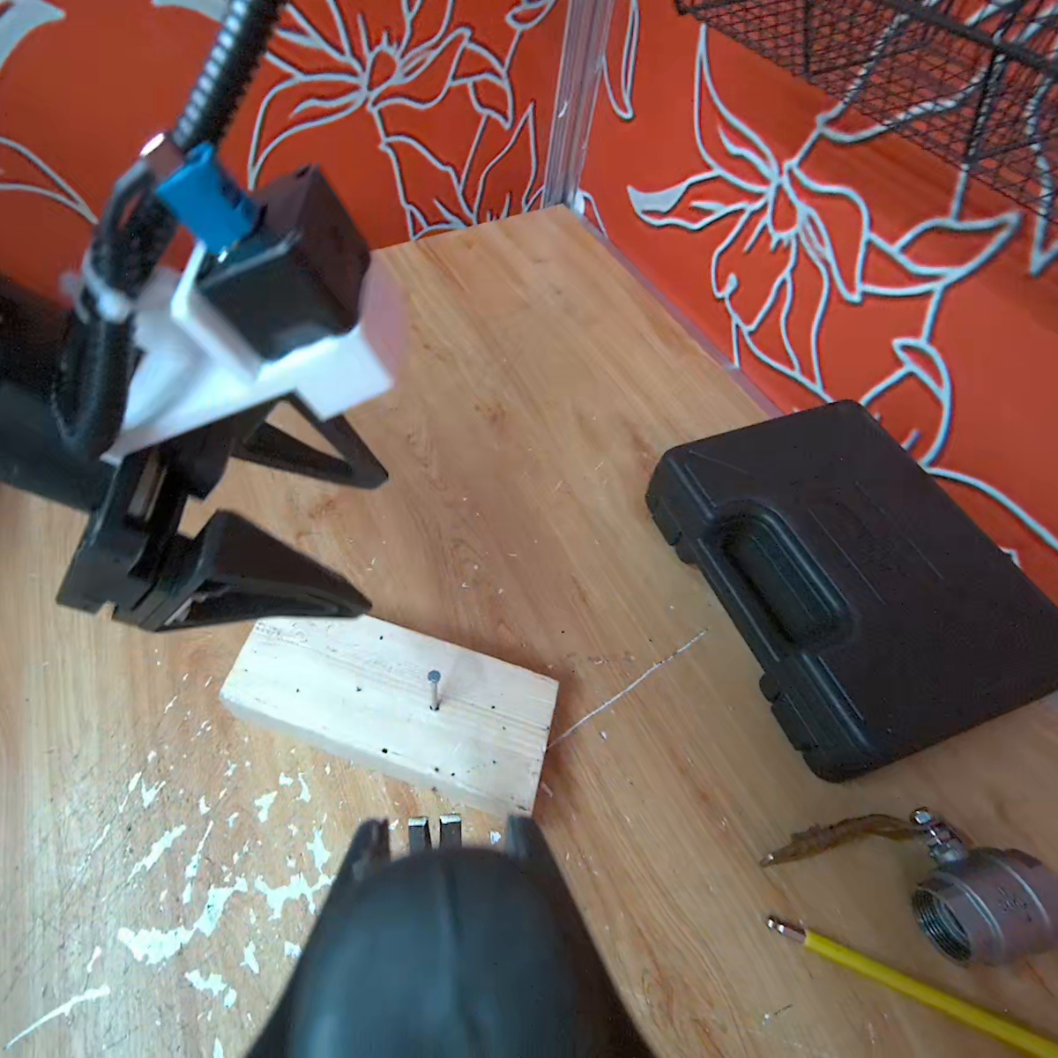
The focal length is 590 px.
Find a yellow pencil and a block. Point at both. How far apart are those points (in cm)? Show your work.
Yellow pencil: pixel (821, 945), depth ≈ 33.4 cm
Block: pixel (327, 681), depth ≈ 38.2 cm
Offset in the image plane ≈ 31.5 cm
Depth offset = 38.2 − 33.4 = 4.8 cm
Distance = √(offset in the image plane² + depth offset²) = √(31.5² + 4.8²) = 31.9 cm
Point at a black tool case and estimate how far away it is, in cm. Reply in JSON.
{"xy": [903, 637], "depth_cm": 37.4}
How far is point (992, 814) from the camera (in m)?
0.379
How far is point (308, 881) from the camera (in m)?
0.353
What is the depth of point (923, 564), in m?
0.405
